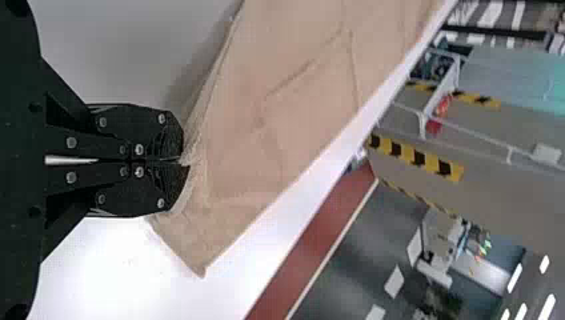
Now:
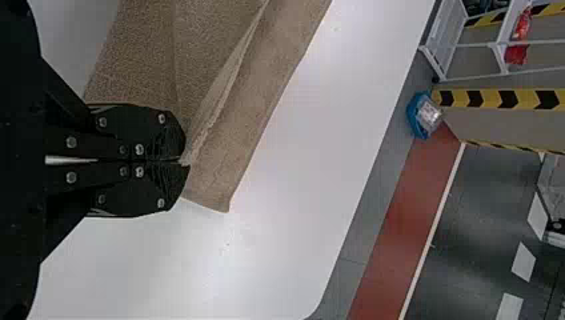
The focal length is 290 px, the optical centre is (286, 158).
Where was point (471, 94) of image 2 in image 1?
[393, 145]
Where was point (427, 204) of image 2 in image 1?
[334, 226]
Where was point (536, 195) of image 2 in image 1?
[418, 230]
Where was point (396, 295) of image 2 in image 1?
[287, 300]
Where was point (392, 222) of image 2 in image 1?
[301, 237]
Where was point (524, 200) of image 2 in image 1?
[409, 233]
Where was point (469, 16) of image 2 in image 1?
[410, 78]
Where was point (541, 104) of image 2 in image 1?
[439, 171]
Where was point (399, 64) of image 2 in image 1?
[343, 160]
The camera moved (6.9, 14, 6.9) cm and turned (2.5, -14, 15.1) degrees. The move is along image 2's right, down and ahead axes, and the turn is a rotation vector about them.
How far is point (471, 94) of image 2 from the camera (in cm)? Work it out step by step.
Match in image 1: (393, 145)
Lens distortion: small
Without the rotation = (393, 145) rotated by (-2.5, 14, -15.1) degrees = (475, 116)
Parallax in y = 116 − 94 = 22 px
Pixels from centre = 116 − 158 = -42 px
Depth = (focal length × move down − pixels from centre × move ahead) ÷ parallax = (290 × 14 − (-42) × 6.9) ÷ 22 = (4060 − (-289.8)) ÷ 22 = 4349.8 ÷ 22 = 197.7 cm
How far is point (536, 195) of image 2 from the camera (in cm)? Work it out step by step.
Match in image 1: (418, 230)
Lens distortion: small
Without the rotation = (418, 230) rotated by (-2.5, 14, -15.1) degrees = (538, 203)
Parallax in y = 203 − 195 = 8 px, too small to triangulate
Estimated depth ≈ 523.3 cm
